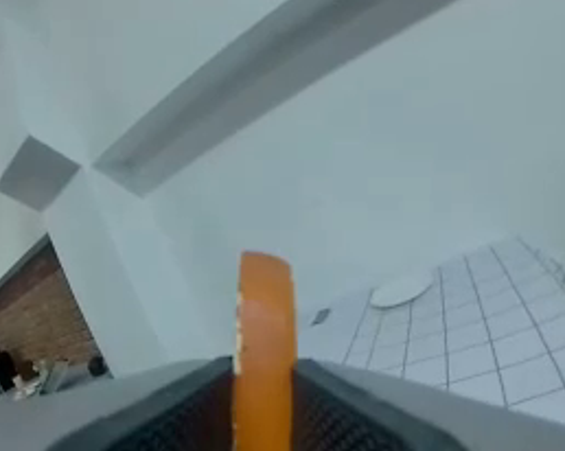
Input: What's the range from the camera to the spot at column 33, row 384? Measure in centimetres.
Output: Depth: 131.7 centimetres.
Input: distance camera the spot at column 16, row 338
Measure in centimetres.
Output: It's roughly 197.3 centimetres from the lens.
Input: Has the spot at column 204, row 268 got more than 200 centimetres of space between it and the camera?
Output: no
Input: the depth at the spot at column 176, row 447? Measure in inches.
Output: 2.9 inches, roughly.
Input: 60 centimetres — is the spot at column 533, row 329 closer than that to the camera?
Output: yes
